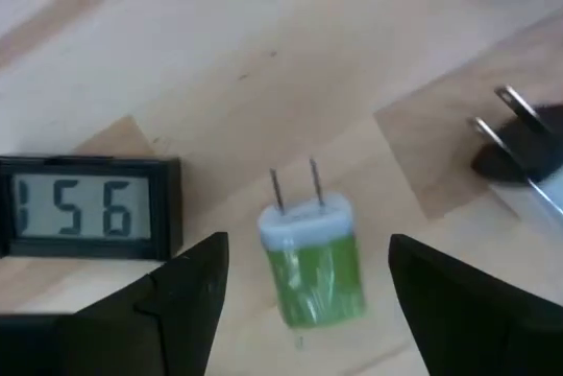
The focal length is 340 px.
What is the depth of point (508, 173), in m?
0.101
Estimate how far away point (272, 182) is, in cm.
12.3
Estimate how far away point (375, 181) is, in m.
0.123
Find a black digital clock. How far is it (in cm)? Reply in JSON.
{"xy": [77, 206], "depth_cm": 11.2}
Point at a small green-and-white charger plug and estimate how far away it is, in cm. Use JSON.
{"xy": [314, 263], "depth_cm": 9.8}
